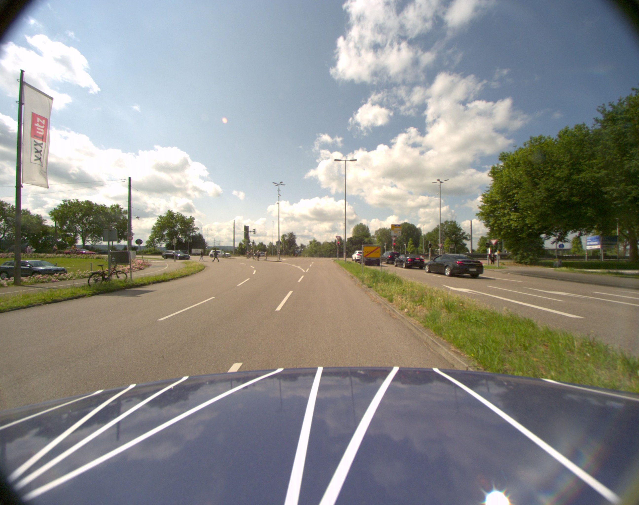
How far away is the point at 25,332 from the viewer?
5368mm

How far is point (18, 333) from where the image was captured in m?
5.27

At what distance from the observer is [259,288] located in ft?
35.7

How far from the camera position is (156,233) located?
70501mm

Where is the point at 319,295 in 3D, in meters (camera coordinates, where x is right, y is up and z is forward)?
(-0.05, -1.59, 8.76)

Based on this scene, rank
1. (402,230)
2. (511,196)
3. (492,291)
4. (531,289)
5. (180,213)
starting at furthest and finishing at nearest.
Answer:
(180,213) > (402,230) > (511,196) > (531,289) > (492,291)

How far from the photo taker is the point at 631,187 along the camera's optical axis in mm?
11268

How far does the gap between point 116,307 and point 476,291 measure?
1353 centimetres

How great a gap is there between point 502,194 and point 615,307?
29.7m

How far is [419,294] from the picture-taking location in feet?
23.8

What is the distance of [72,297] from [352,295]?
10974mm

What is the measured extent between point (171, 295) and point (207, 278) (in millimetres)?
6830

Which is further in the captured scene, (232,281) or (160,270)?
(160,270)

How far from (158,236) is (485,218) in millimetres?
83629

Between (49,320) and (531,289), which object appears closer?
(49,320)

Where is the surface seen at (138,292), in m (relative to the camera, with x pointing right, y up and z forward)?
(-8.72, -1.79, 10.74)

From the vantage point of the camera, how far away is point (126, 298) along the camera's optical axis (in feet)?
30.6

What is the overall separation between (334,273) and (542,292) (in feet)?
36.6

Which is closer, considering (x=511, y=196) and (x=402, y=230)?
(x=511, y=196)

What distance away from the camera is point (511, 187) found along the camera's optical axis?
2888 cm

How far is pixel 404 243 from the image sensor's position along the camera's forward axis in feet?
169

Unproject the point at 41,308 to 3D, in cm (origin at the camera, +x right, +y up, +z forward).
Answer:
(-954, -181, 765)

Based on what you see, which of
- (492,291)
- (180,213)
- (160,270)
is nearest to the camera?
(492,291)
